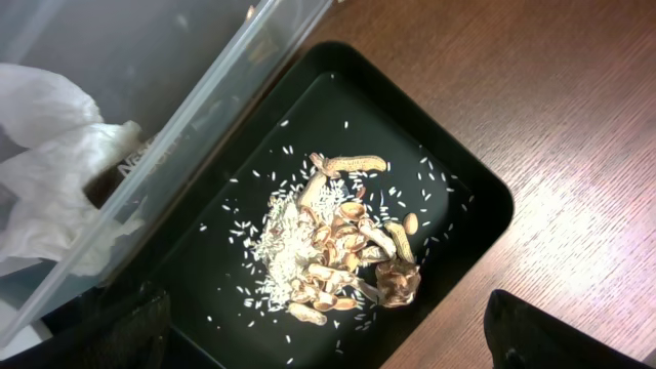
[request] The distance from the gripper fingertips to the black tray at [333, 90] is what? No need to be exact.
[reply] Approximately 8in.
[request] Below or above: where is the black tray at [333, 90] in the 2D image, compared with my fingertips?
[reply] Above.
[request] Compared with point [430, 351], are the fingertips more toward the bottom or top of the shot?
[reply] Top.
